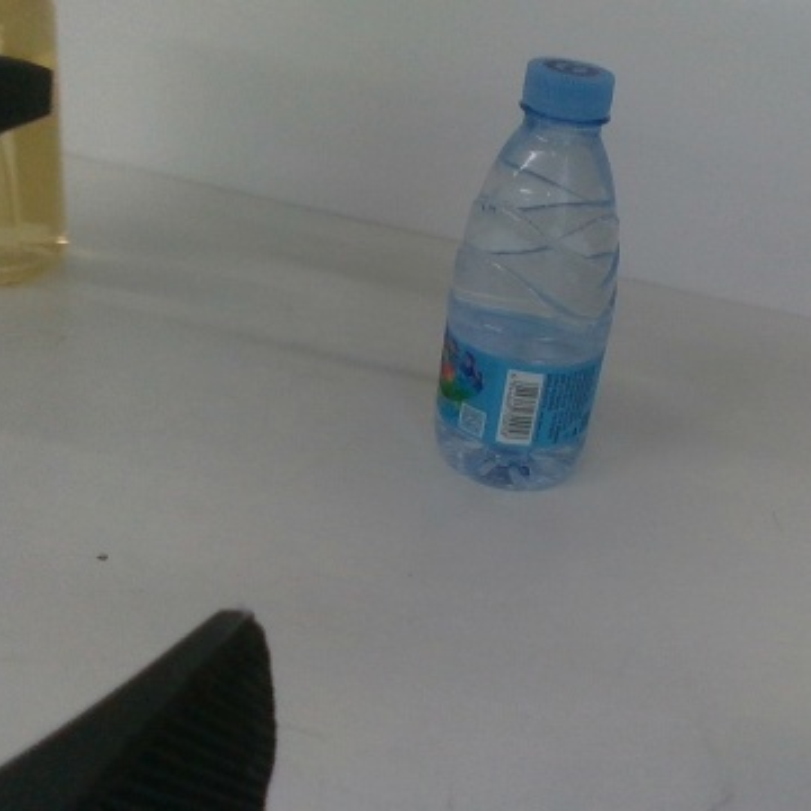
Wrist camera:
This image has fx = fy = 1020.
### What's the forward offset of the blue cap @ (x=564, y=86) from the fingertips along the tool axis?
Something like 26.7 cm.

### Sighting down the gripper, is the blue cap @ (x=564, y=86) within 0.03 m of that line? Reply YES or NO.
NO

